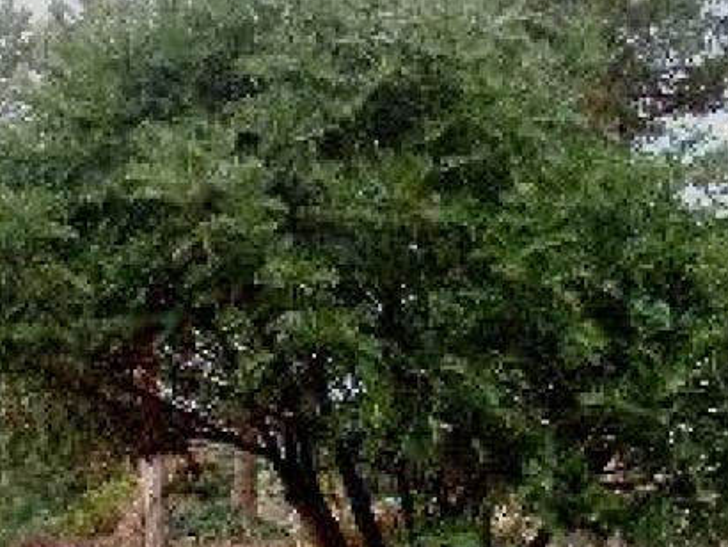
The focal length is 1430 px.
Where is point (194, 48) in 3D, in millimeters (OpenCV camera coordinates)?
(-590, -780, 5031)

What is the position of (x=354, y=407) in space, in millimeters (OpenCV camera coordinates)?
(-31, 420, 4470)

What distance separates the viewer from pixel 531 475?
4.22 meters

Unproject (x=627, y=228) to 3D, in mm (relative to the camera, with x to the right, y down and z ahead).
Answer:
(842, -144, 4577)

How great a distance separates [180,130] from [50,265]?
601 millimetres

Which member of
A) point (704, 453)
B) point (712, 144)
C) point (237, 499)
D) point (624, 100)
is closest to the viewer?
point (704, 453)

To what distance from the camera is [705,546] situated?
4657 millimetres

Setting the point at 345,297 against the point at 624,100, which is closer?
the point at 345,297

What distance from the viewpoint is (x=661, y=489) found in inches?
175

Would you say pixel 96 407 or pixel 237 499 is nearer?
pixel 96 407

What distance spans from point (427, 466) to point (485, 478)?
7.5 inches

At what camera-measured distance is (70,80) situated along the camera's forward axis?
199 inches

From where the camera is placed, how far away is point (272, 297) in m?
4.44

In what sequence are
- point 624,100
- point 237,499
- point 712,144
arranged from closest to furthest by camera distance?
1. point 712,144
2. point 624,100
3. point 237,499

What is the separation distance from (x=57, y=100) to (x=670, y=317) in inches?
86.4

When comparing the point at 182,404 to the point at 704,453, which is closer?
the point at 704,453

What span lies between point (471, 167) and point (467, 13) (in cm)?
57

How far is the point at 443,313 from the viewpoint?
4450mm

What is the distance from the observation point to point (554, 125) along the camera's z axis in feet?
17.3

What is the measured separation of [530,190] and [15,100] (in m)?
2.20

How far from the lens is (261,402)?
473cm

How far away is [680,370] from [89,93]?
222 centimetres

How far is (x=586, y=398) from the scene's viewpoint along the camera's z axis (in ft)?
13.8
